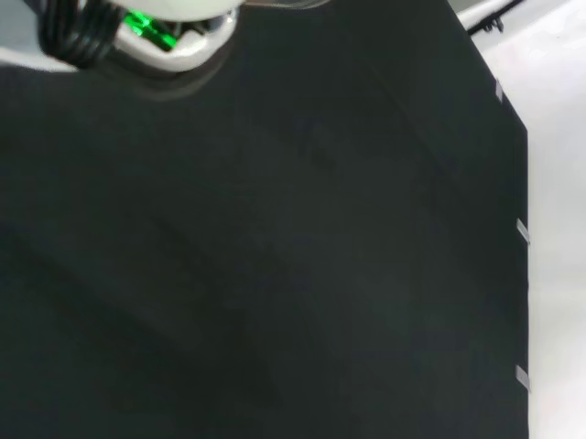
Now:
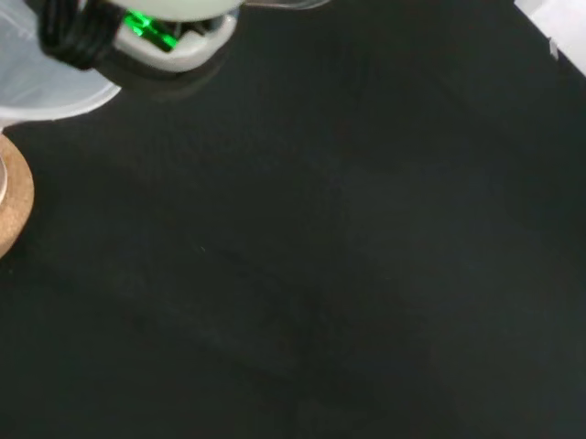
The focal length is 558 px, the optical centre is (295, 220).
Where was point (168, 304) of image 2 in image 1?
[106, 275]
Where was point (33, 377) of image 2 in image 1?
out of view
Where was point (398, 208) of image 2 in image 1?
[341, 217]
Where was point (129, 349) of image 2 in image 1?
[60, 315]
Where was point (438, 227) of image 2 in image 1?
[373, 241]
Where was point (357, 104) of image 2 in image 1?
[318, 110]
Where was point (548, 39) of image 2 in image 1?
[495, 81]
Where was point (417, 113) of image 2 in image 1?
[372, 130]
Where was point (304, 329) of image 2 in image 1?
[236, 320]
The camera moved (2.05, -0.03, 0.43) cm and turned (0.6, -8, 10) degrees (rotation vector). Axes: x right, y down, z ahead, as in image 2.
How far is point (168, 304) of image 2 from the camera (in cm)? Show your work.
Match in image 1: (106, 275)
Lens distortion: small
With the camera's turn undone = (106, 275) rotated by (-0.6, 8, -10) degrees = (201, 303)
Parallax in x = 201 − 168 = 33 px
Pixels from centre = 201 − 295 = -94 px
Depth = (focal length × move right − pixels from centre × move ahead) / parallax = (558 × 2.05 − (-94) × 0.43) / 33 = (1143.9 − (-40.42)) / 33 = 1184.32 / 33 = 35.9 cm
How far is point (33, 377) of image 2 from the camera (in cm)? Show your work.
Match in image 1: out of view, so can't triangulate
Estimated depth ≈ 29.0 cm
